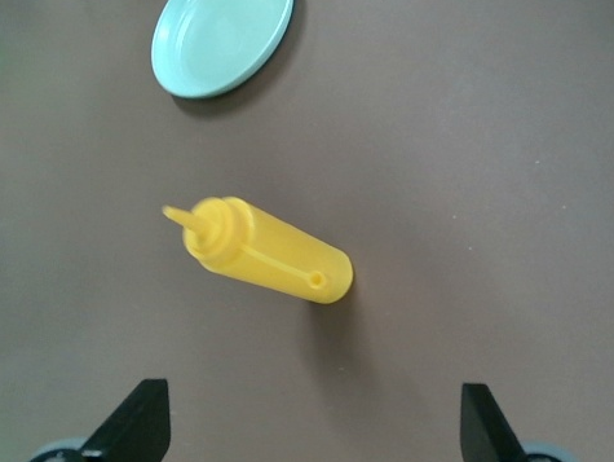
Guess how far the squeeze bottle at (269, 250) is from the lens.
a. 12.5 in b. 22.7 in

a

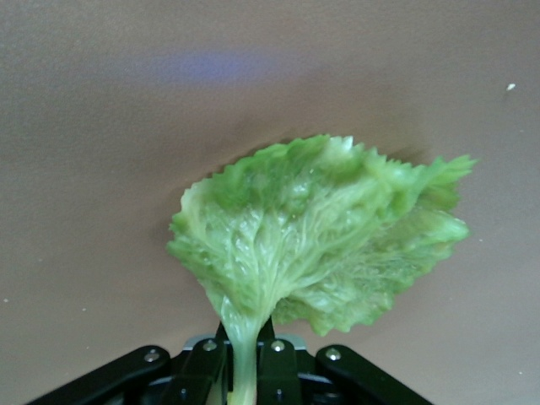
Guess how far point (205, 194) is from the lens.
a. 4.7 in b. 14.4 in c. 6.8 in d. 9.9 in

a

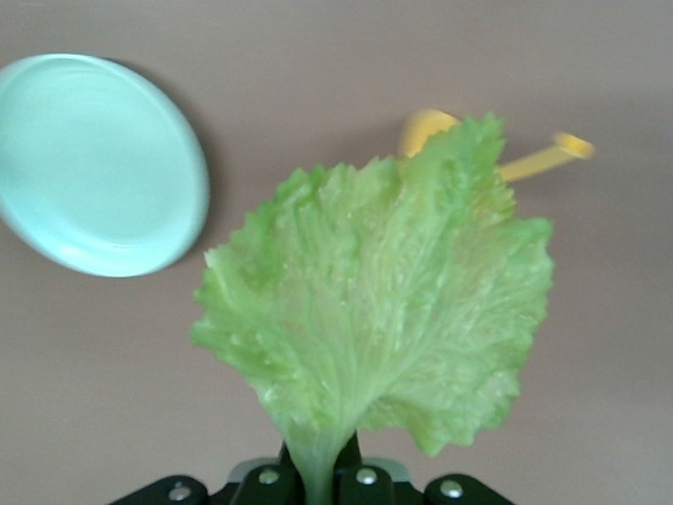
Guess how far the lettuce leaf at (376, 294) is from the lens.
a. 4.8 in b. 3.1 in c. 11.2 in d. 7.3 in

a

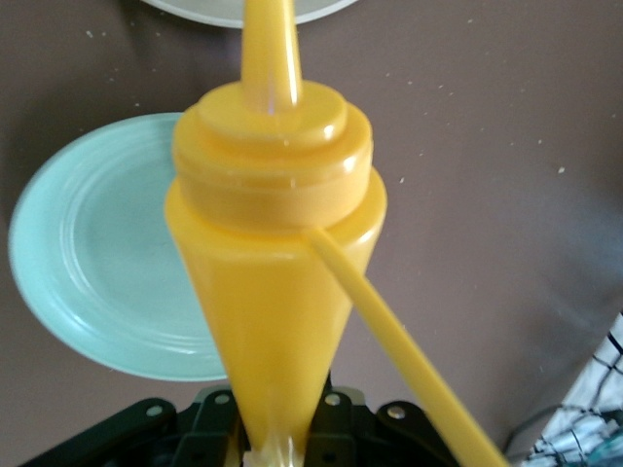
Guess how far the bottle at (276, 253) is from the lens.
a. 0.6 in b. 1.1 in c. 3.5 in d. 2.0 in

c

